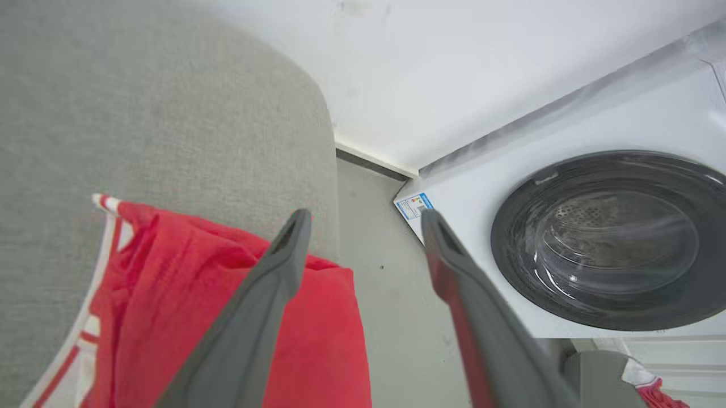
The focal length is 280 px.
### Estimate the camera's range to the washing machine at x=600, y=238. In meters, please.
0.576

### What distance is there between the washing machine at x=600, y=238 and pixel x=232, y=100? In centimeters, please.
72.6

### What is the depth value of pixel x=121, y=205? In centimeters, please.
13.2

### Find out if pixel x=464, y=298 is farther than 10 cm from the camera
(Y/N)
N

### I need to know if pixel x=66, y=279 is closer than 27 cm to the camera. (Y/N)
Y

